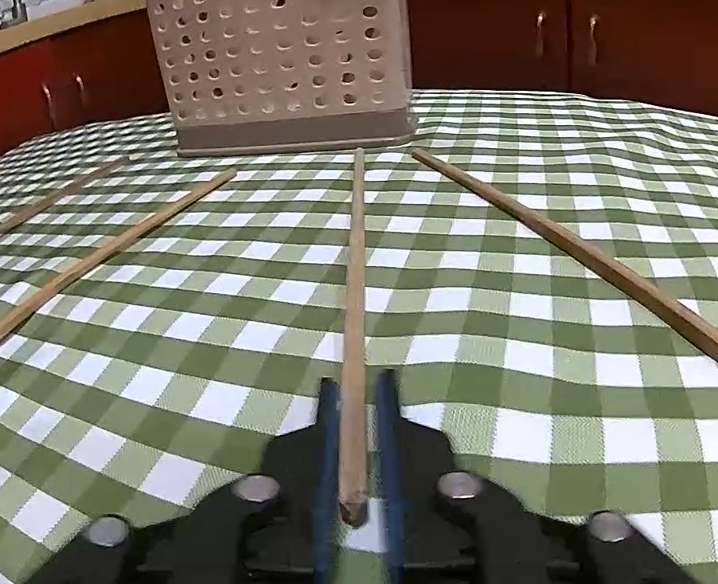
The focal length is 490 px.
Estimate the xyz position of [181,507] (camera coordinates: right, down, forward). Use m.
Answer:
(-0.044, 0.054, 0.109)

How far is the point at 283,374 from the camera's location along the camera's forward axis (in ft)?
0.48

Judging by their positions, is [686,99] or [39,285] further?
[686,99]

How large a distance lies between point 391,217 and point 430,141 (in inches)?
4.49

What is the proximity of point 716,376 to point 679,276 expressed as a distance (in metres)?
0.05

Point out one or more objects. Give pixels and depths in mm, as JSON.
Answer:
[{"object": "perforated holder", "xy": [283, 69], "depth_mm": 292}]

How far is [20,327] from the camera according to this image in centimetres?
18.1

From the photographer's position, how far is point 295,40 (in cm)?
27.9

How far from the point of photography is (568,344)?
142 mm

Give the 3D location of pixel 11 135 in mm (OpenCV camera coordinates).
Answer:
(-585, -258, 639)

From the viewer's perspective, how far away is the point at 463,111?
370 mm

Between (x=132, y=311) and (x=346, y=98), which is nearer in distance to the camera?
(x=132, y=311)

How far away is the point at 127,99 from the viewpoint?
800 millimetres

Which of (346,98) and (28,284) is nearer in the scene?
(28,284)

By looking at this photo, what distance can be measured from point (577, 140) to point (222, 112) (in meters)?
0.25

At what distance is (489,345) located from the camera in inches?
5.68

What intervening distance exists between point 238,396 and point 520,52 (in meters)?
0.62

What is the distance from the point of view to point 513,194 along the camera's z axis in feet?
0.76
